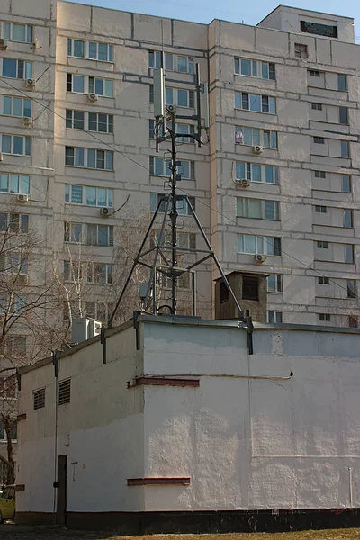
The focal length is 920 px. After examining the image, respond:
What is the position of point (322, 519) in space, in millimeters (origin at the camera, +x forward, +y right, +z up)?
(20969, 3237, -5667)

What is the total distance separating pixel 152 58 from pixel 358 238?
18484 millimetres

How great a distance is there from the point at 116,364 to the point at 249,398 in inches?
127

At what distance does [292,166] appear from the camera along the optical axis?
204ft

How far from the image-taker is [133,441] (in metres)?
20.4

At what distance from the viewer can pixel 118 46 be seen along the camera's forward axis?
198ft

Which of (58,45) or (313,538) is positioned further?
(58,45)

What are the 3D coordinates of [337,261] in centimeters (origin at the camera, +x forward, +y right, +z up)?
(6222, 1063, 58)

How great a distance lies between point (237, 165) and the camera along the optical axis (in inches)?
2391

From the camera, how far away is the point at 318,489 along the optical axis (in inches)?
833

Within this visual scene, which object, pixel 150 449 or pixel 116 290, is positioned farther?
pixel 116 290

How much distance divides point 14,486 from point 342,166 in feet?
134

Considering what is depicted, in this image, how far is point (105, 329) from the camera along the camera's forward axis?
878 inches

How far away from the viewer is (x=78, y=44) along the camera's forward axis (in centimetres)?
5953

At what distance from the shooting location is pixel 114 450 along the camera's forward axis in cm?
2136

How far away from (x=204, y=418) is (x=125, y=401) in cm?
189

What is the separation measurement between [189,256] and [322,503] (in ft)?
122

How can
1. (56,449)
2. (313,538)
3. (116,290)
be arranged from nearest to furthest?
(313,538) < (56,449) < (116,290)

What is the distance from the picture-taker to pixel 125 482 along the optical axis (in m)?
20.6

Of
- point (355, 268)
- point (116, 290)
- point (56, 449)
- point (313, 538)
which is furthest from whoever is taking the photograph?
point (355, 268)

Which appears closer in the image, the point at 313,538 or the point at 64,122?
the point at 313,538

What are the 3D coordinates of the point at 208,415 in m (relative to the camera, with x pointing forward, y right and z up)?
(20.50, 0.63, -3.22)

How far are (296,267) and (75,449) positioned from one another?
38539mm
